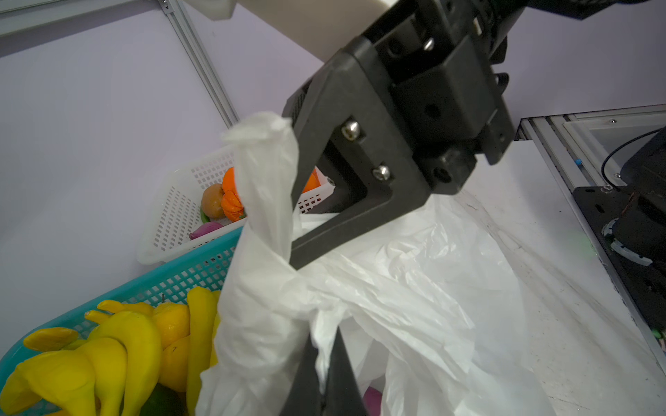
Q1. Between the spot at pixel column 84, row 327 and the spot at pixel column 528, row 139, what's closest to the camera?
A1. The spot at pixel column 84, row 327.

Q2. Which is further into the scene, the spot at pixel column 109, row 90 or the spot at pixel column 103, row 390?
A2. The spot at pixel column 109, row 90.

Q3. What distance is the spot at pixel column 99, row 92 from the camera at? Round it.
A3. 41 cm.

